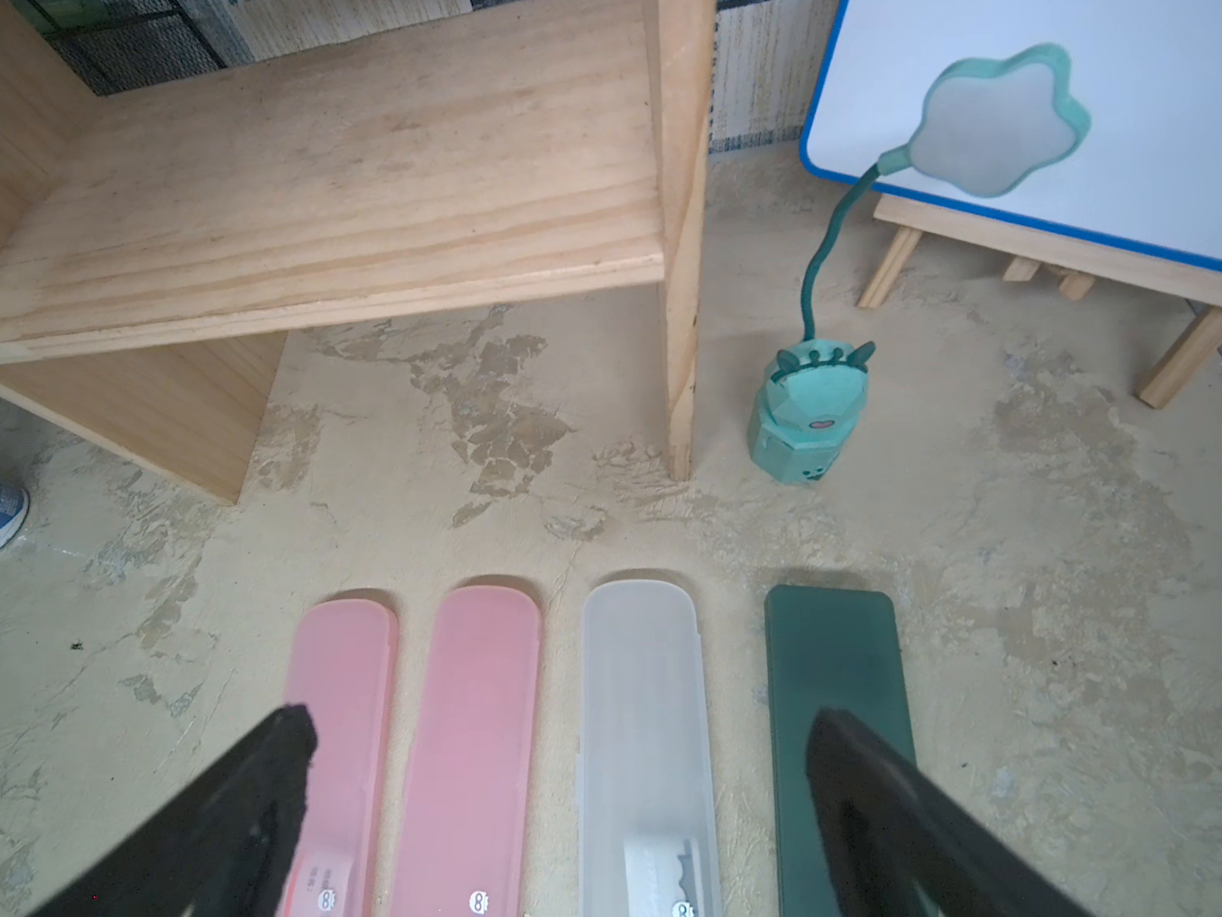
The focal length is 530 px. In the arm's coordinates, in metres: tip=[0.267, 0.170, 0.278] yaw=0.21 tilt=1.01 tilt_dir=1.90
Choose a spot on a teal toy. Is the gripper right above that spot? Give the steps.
Teal toy: at (1002, 113)
Spot straight below the gripper: (644, 771)
Offset right in the image ≈ 0.147 m
Offset up in the image ≈ 0.176 m
Image right, in the arm's axes = (cos(yaw), sin(yaw)) = (cos(0.21), sin(0.21)) = (0.978, 0.208)
Image up, in the arm's axes = (-sin(yaw), cos(yaw)) = (-0.208, 0.978)
Move = offset right * image right + offset up * image up = 0.147 * (0.978, 0.208) + 0.176 * (-0.208, 0.978) = (0.107, 0.203) m
Goal = tip + move = (0.267, 0.170) + (0.107, 0.203) = (0.374, 0.373) m
Distance to move = sqrt(0.107^2 + 0.203^2) = 0.229 m
Lined up (within 0.02 m)? 0.229 >= 0.02, so no
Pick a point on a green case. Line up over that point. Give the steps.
Green case: at (830, 632)
Spot straight below the gripper: (644, 771)
Offset right in the image ≈ 0.117 m
Offset up in the image ≈ 0.068 m
Image right, in the arm's axes = (cos(yaw), sin(yaw)) = (cos(0.21), sin(0.21)) = (0.978, 0.208)
Image up, in the arm's axes = (-sin(yaw), cos(yaw)) = (-0.208, 0.978)
Move = offset right * image right + offset up * image up = 0.117 * (0.978, 0.208) + 0.068 * (-0.208, 0.978) = (0.100, 0.091) m
Goal = tip + move = (0.267, 0.170) + (0.100, 0.091) = (0.367, 0.261) m
Distance to move = sqrt(0.100^2 + 0.091^2) = 0.135 m
Already lined up (within 0.02 m)? 0.135 >= 0.02, so no
